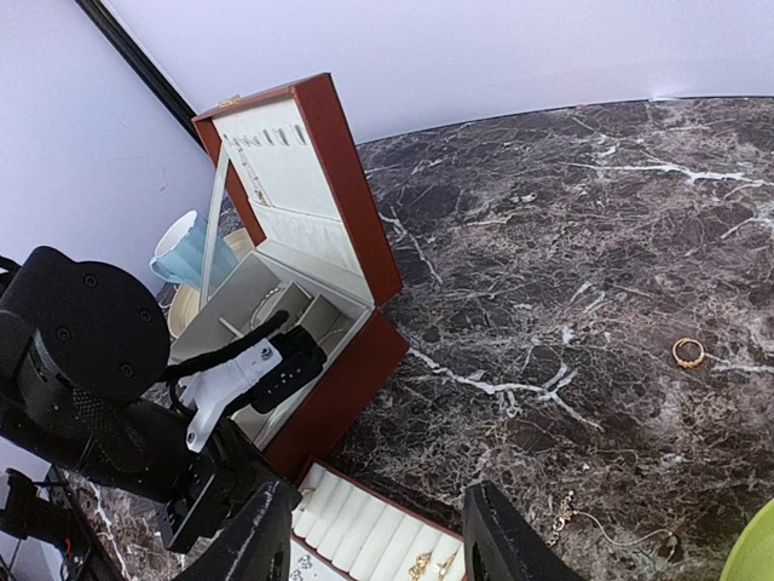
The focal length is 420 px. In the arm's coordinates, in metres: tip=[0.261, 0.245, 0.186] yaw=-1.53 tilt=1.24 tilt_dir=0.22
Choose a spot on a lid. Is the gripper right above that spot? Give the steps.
Lid: pixel (296, 184)
Spot straight below the gripper: (514, 554)
Offset right in the image ≈ -0.096 m
Offset up in the image ≈ 0.269 m
Image right, in the arm's axes = (cos(yaw), sin(yaw)) = (cos(-1.53), sin(-1.53)) = (0.041, -0.999)
Image up, in the arm's axes = (-sin(yaw), cos(yaw)) = (0.999, 0.041)
Move = offset right × image right + offset up × image up = -0.096 × (0.041, -0.999) + 0.269 × (0.999, 0.041) = (0.265, 0.107) m
Target = tip + move = (0.261, 0.245) + (0.265, 0.107) = (0.526, 0.352) m
Distance to move = √(0.265² + 0.107²) = 0.286 m
Lined up (within 0.02 m)? 0.286 ≥ 0.02, so no
